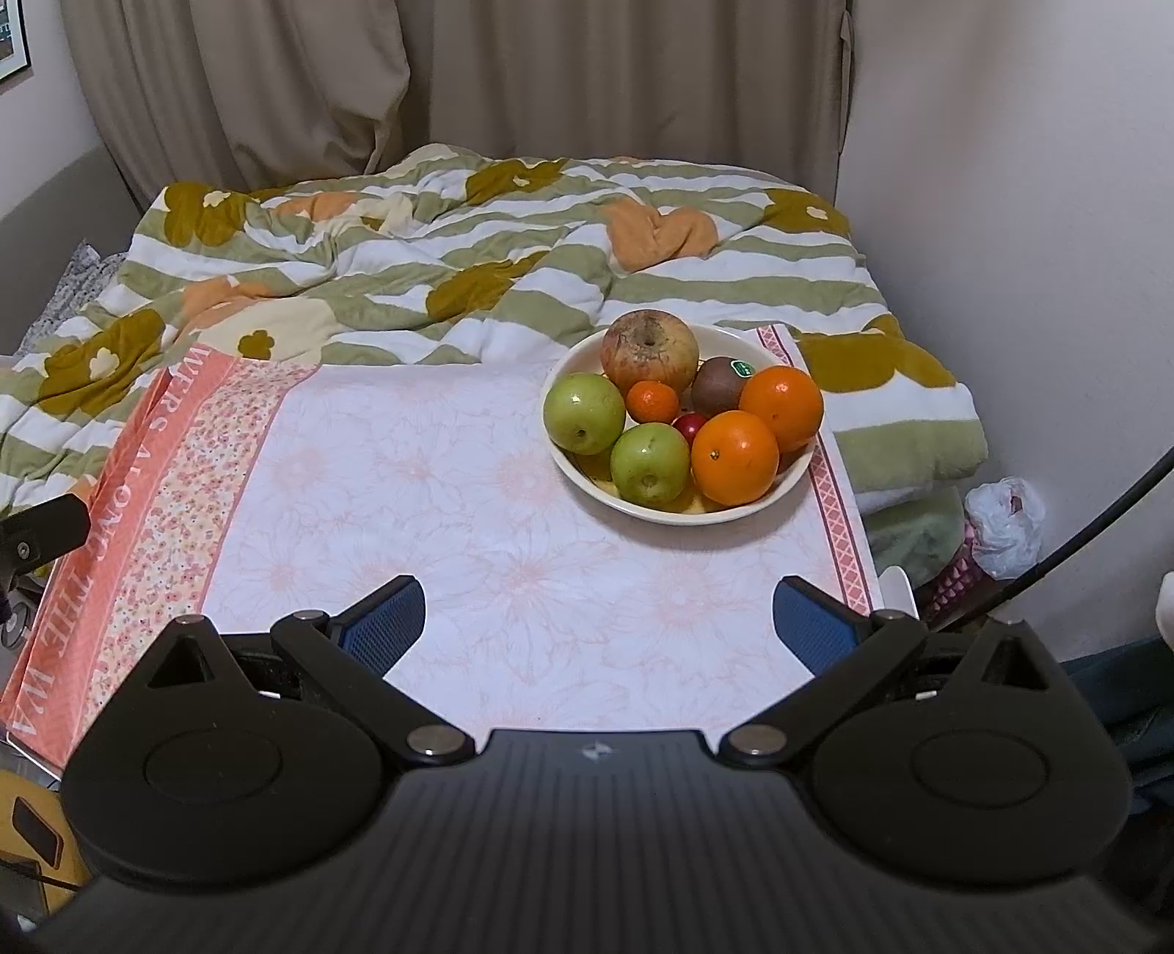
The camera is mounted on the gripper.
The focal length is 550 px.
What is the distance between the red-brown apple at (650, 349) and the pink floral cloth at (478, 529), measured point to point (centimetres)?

18 cm

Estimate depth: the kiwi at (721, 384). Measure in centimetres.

40 cm

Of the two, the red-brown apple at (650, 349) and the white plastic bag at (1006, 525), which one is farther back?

the white plastic bag

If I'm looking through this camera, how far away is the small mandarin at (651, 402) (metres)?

0.37 m

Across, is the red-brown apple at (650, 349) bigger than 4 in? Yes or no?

no

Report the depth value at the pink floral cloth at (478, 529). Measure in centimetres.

37 cm

